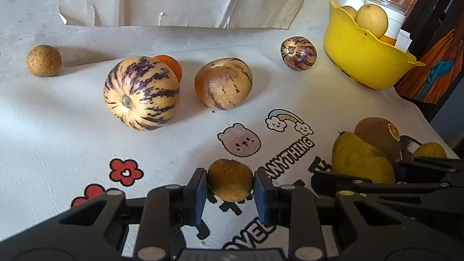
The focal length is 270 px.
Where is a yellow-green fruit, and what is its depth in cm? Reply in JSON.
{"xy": [354, 156], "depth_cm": 19.4}
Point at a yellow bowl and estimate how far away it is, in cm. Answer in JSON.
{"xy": [368, 60], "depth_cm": 39.6}
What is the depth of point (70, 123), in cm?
16.0
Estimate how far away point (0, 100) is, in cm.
14.0
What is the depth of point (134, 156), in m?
0.165
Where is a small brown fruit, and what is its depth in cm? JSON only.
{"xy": [43, 59], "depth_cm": 16.1}
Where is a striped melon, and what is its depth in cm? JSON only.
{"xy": [142, 88], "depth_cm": 15.5}
